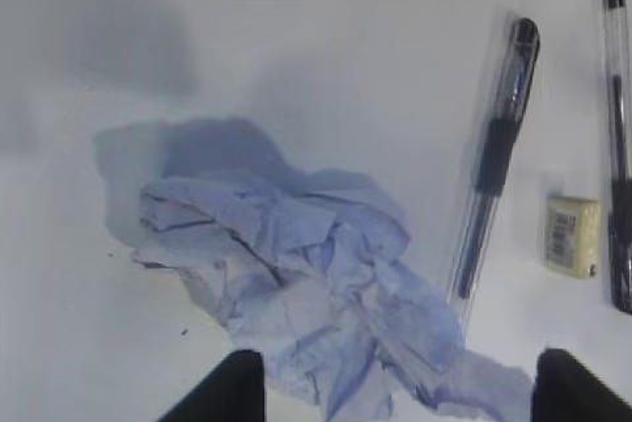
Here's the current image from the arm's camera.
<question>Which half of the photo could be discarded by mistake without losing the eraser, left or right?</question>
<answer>left</answer>
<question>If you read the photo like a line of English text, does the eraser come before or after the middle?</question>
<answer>after</answer>
